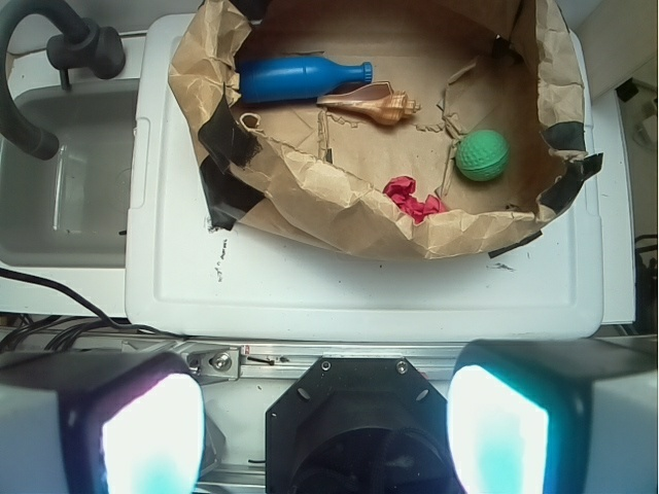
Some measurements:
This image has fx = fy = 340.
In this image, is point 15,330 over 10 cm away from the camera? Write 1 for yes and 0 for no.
1

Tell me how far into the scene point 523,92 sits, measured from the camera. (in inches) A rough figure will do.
Approx. 10 in.

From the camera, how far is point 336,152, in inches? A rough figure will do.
Approx. 11 in.

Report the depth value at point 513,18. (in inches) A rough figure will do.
Approx. 8 in.

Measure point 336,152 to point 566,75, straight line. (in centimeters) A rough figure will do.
Approx. 17 cm.

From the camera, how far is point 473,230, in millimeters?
Approx. 183 mm.

